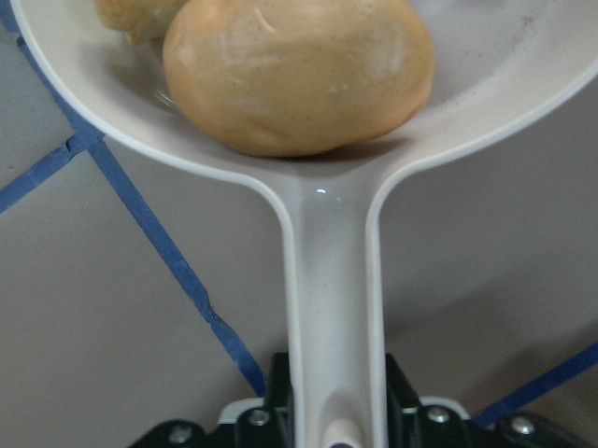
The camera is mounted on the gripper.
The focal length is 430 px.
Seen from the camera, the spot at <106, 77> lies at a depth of 164 mm.
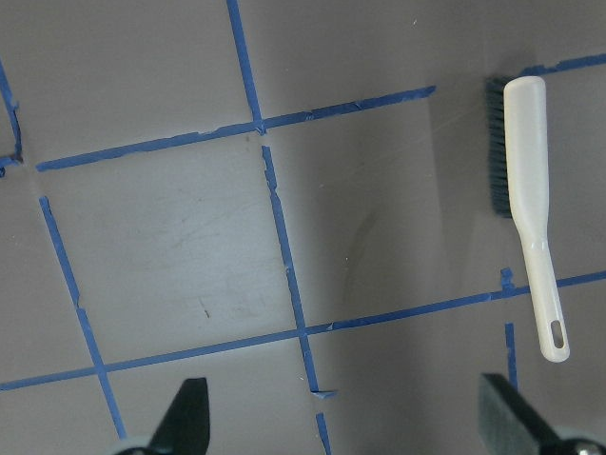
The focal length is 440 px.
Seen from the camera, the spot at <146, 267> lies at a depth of 493 mm.
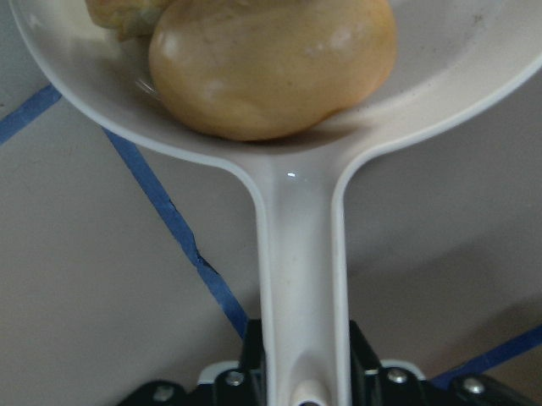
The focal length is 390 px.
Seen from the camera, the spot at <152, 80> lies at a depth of 176 mm.
